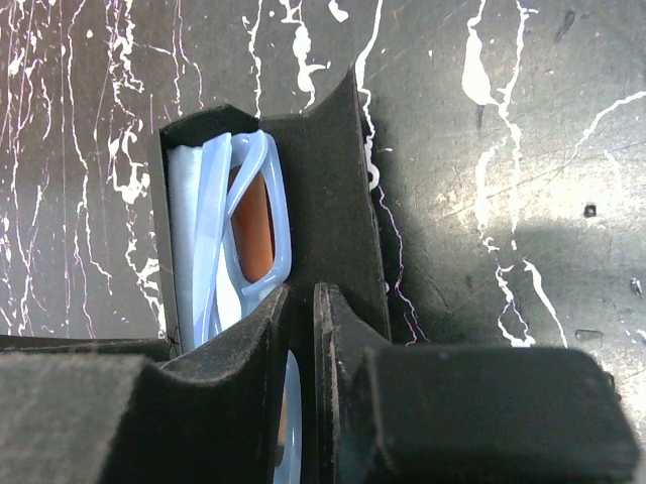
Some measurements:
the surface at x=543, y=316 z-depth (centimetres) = 13.0
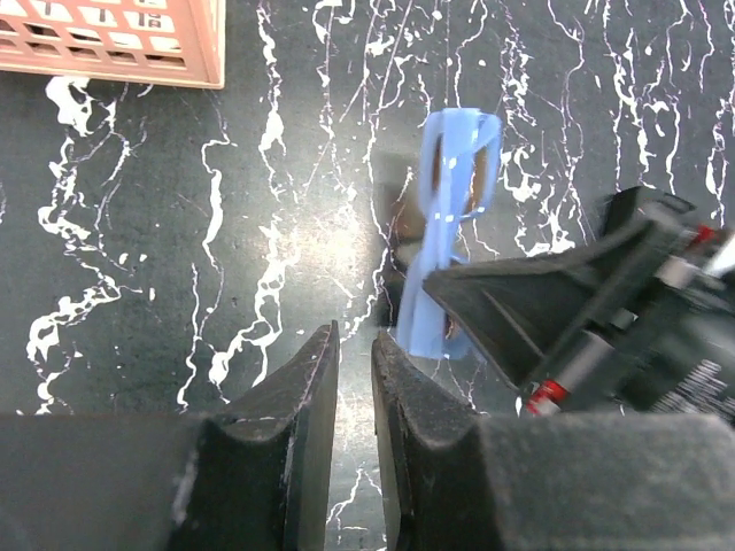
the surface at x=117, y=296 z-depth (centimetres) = 28.2
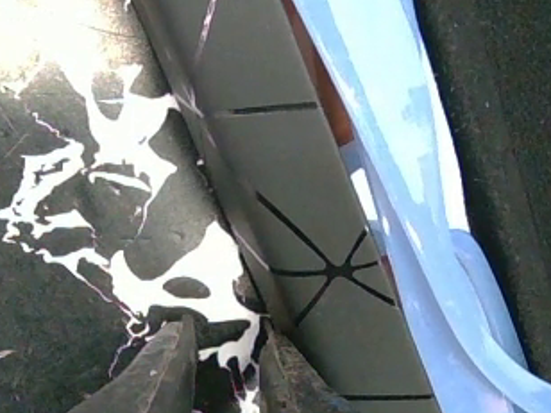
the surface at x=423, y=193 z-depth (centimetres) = 12.2
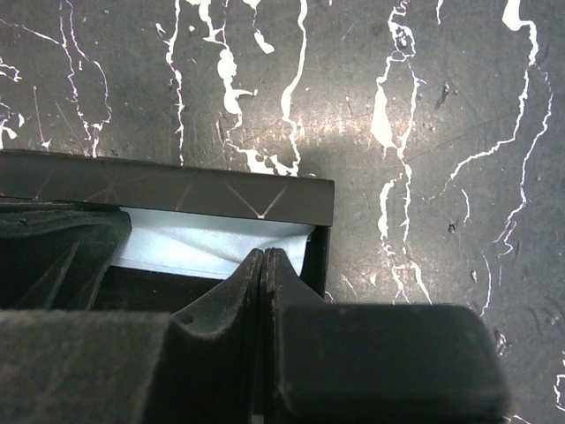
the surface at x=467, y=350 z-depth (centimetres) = 3.2
